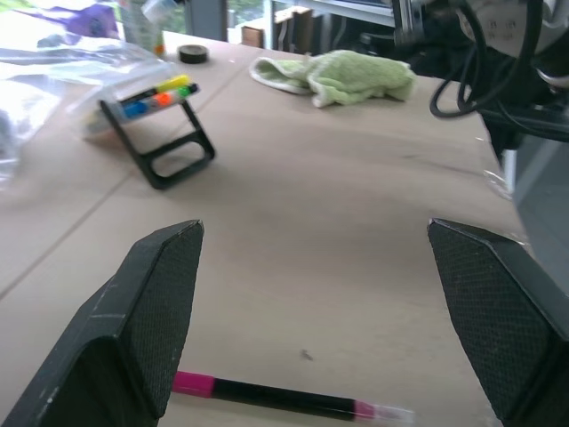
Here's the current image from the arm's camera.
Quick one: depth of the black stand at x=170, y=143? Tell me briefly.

It's 34.3 cm away.

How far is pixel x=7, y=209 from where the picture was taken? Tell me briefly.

It's roughly 29.2 cm from the lens.

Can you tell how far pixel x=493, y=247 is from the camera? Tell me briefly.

I'd estimate 7.1 cm.

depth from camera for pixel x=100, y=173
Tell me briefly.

34.2 cm from the camera.

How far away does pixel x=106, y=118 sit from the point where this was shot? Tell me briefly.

About 34.6 cm.

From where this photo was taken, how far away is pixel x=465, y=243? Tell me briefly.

Depth: 8.1 cm.

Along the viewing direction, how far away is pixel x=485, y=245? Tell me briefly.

7.3 cm from the camera.

